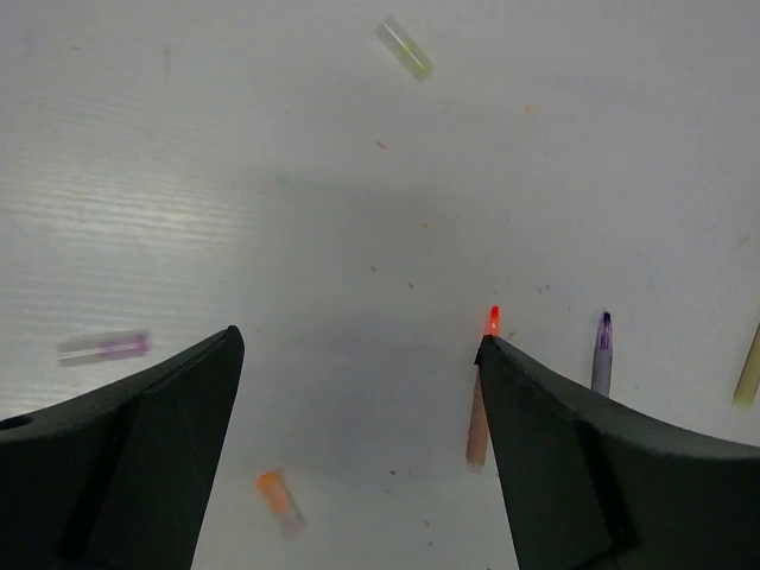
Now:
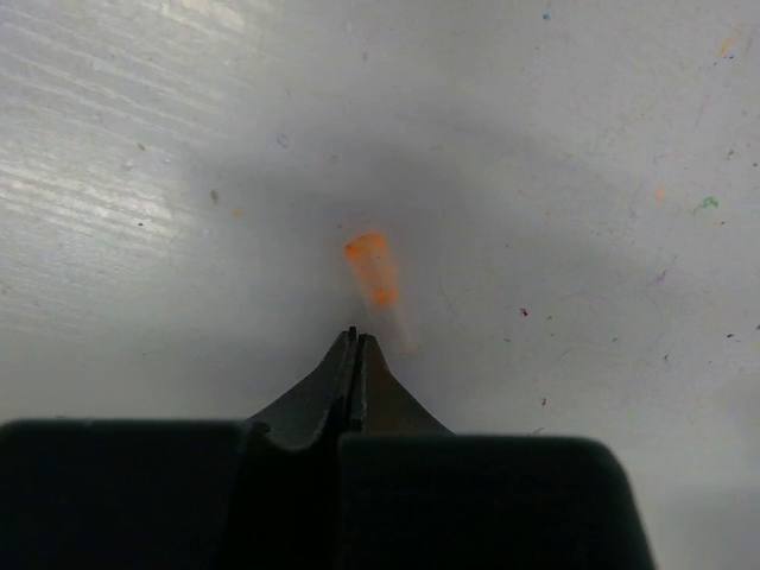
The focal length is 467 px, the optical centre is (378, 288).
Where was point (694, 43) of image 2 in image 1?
[431, 316]
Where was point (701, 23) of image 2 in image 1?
[430, 308]
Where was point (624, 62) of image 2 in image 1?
[397, 336]
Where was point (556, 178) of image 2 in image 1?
[383, 398]
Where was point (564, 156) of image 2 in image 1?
[383, 387]
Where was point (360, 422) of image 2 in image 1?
on the gripper
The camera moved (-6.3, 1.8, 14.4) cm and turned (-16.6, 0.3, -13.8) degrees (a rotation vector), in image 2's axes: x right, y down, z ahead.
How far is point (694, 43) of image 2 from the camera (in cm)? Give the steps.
Same point in image 1: (431, 316)
Lens distortion: small
Corrected for the turn = (431, 316) rotated by (16.6, -0.3, 13.8) degrees = (438, 192)
Shift in x = 438 − 694 = -256 px
Pixels from centre = 438 − 378 = 60 px
Depth = (focal length × move right − pixels from centre × move ahead) ÷ shift = (467 × (-6.3) − 60 × 14.4) ÷ (-256) = (-2942.1 − 864) ÷ (-256) = -3806.1 ÷ (-256) = 14.9 cm
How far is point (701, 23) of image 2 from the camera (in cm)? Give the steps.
Same point in image 1: (430, 308)
Lens distortion: small
Corrected for the turn = (430, 308) rotated by (16.6, -0.3, 13.8) degrees = (439, 184)
Shift in x = 439 − 701 = -262 px
Pixels from centre = 439 − 378 = 61 px
Depth = (focal length × move right − pixels from centre × move ahead) ÷ shift = (467 × (-6.3) − 61 × 14.4) ÷ (-262) = (-2942.1 − 878.4) ÷ (-262) = -3820.5 ÷ (-262) = 14.6 cm
